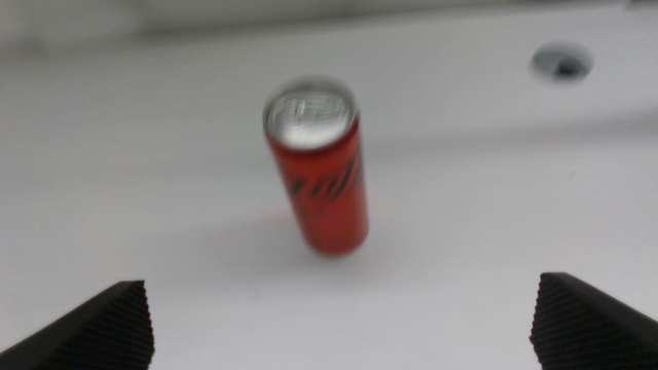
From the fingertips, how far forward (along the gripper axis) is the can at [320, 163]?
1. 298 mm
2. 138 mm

2

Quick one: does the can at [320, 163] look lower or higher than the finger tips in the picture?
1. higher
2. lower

1

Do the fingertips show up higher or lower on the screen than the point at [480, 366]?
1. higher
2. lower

1

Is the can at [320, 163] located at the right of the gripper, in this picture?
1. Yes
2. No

2

